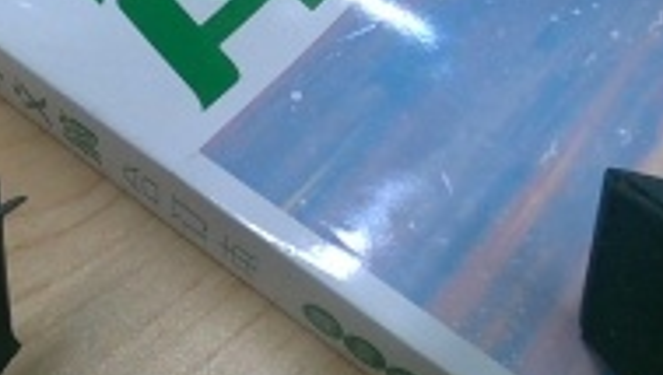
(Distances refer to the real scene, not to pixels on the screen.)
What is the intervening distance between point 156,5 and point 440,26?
4.4 centimetres

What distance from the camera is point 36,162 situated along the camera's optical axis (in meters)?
0.124

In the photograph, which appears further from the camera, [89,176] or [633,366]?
[89,176]

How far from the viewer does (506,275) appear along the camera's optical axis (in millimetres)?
99

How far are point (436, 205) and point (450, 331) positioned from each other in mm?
17

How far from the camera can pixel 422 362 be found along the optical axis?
3.79 inches

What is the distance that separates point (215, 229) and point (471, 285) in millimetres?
37

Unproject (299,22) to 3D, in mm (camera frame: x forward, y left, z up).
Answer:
(116, 5, 25)

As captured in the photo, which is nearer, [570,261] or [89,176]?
[570,261]

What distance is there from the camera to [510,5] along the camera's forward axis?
0.128 meters

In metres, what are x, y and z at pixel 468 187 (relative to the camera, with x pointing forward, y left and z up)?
(0.104, -0.018, 0.000)

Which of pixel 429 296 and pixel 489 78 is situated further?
pixel 489 78

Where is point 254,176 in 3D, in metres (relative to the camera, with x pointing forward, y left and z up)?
(0.099, 0.010, 0.001)

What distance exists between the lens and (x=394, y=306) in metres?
0.094

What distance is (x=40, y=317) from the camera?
4.30 inches

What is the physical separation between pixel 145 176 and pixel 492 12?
61mm

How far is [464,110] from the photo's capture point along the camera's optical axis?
11.1 cm

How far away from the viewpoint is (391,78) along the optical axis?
113 millimetres

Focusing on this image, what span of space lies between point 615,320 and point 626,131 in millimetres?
34

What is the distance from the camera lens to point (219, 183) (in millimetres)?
97
